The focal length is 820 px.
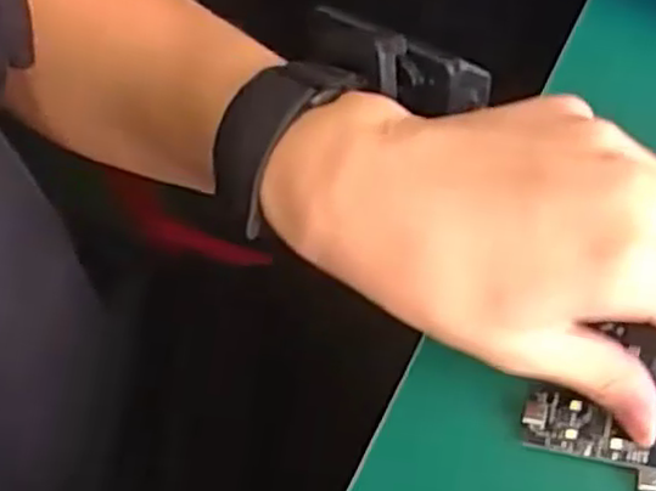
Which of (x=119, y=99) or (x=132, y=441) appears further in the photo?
(x=132, y=441)

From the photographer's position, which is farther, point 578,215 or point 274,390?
point 274,390

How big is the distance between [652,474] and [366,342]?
181 mm

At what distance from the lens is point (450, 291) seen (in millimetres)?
240

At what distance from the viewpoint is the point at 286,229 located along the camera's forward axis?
26.1 centimetres

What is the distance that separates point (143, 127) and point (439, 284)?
13.5cm

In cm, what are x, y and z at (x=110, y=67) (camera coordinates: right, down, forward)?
(-7.6, -6.3, 32.0)

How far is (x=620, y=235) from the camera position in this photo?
8.76 inches

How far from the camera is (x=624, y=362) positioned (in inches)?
10.06

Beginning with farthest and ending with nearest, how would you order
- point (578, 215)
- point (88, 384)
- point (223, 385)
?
point (223, 385), point (88, 384), point (578, 215)

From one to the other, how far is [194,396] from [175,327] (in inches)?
1.41

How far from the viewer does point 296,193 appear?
10.03 inches

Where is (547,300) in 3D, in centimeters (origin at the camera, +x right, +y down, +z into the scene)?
(6.5, 1.6, 23.5)

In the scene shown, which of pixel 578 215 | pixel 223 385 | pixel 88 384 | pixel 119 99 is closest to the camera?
pixel 578 215

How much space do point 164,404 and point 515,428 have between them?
20.0cm

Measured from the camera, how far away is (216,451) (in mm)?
415

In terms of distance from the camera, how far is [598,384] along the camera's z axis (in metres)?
0.256

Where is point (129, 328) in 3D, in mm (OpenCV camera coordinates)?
(-95, 42, 421)

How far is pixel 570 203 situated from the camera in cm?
22.6

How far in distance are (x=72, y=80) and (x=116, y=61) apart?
0.023 m

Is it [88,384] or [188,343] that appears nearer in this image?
[88,384]

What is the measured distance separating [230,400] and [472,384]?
166mm

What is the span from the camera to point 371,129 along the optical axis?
255mm
